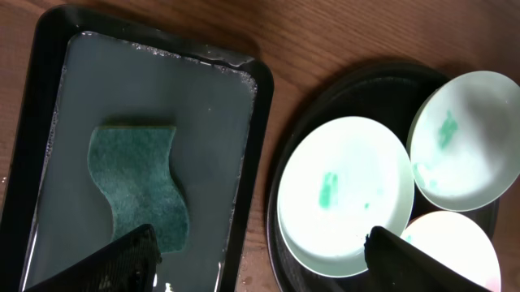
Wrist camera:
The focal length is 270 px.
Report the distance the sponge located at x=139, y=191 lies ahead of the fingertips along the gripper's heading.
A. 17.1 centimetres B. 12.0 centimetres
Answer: B
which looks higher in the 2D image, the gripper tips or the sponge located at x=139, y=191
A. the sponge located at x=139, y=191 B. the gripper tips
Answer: A
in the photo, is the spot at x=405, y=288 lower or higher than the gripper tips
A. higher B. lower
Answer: B
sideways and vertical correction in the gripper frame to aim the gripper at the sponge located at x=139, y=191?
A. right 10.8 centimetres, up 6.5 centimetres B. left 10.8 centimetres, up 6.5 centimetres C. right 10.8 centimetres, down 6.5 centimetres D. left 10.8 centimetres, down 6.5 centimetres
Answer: D
